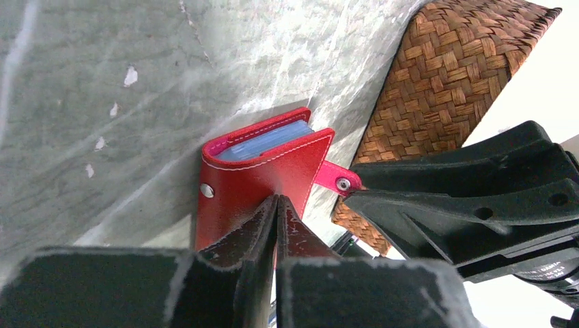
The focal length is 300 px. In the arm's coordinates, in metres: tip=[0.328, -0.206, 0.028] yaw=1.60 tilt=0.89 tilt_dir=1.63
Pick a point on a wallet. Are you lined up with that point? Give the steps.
Wallet: pixel (280, 172)
Spot straight below the gripper: (247, 179)
Offset right in the picture ≈ 0.004 m
Offset up in the picture ≈ 0.020 m
Picture right, in the arm's axes = (cos(yaw), sin(yaw)) = (cos(1.60), sin(1.60)) = (-0.029, 1.000)
Picture up, in the arm's axes = (-sin(yaw), cos(yaw)) = (-1.000, -0.029)
Move = offset right × picture right + offset up × picture up = 0.004 × (-0.029, 1.000) + 0.020 × (-1.000, -0.029) = (-0.020, 0.003) m
New position = tip + move = (0.328, -0.206) + (-0.020, 0.003) = (0.308, -0.203) m
Distance to move = √((-0.020)² + 0.003²) = 0.02022 m
Lined up (within 0.02 m)? 0.02022 ≥ 0.02, so no
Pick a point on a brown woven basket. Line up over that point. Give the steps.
Brown woven basket: pixel (471, 37)
Spot straight below the gripper: (247, 179)
Offset right in the picture ≈ 0.165 m
Offset up in the picture ≈ 0.032 m
Picture right, in the arm's axes = (cos(yaw), sin(yaw)) = (cos(1.60), sin(1.60)) = (-0.029, 1.000)
Picture up, in the arm's axes = (-sin(yaw), cos(yaw)) = (-1.000, -0.029)
Move = offset right × picture right + offset up × picture up = 0.165 × (-0.029, 1.000) + 0.032 × (-1.000, -0.029) = (-0.037, 0.164) m
New position = tip + move = (0.328, -0.206) + (-0.037, 0.164) = (0.291, -0.042) m
Distance to move = √((-0.037)² + 0.164²) = 0.168 m
Lined up before the move (within 0.02 m)? 0.168 ≥ 0.02, so no
